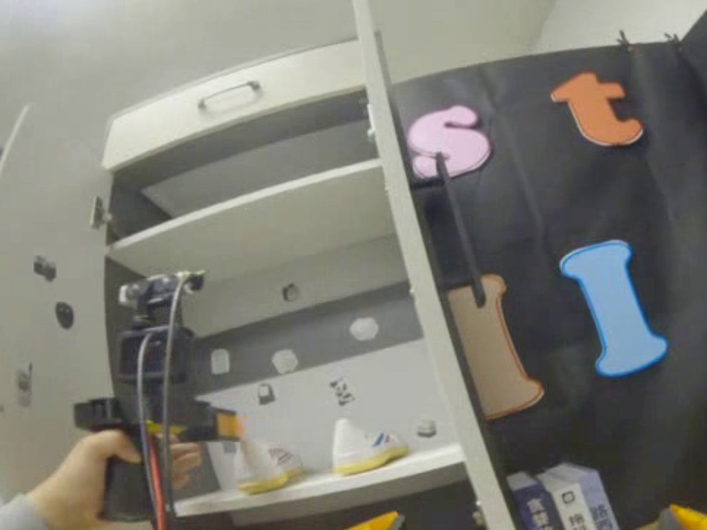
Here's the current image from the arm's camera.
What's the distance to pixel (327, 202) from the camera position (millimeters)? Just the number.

736

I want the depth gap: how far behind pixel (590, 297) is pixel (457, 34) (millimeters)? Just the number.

1397

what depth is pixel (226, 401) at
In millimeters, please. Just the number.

833

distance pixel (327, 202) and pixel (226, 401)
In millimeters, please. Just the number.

445

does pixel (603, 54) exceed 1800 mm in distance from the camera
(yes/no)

No

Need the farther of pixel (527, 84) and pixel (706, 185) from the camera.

pixel (527, 84)

